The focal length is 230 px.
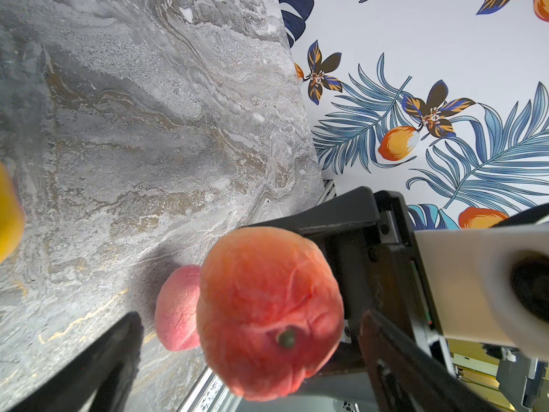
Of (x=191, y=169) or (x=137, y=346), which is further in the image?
(x=191, y=169)

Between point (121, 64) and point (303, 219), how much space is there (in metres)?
0.242

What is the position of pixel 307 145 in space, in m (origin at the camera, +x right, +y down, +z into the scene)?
(0.080, -0.142, 0.576)

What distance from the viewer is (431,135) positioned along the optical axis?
0.538m

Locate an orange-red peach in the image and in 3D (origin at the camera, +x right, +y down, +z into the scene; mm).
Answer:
(268, 313), at (-3, 37, 88)

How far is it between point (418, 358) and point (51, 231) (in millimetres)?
248

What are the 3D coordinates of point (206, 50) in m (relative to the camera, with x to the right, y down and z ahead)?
(-0.099, -0.210, 0.315)

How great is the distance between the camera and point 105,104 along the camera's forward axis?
0.207 meters

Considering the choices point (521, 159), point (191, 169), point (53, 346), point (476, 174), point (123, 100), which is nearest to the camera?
point (53, 346)

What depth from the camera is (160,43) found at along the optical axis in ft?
0.838

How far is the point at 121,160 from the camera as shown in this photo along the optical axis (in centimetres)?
21.9

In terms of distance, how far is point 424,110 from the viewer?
1.713ft

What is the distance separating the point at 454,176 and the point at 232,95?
0.518m

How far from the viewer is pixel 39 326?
0.551ft

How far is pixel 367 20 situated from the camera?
1.627 feet

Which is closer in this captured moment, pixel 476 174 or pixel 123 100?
pixel 123 100

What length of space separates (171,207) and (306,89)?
509 mm

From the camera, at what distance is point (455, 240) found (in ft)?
0.437
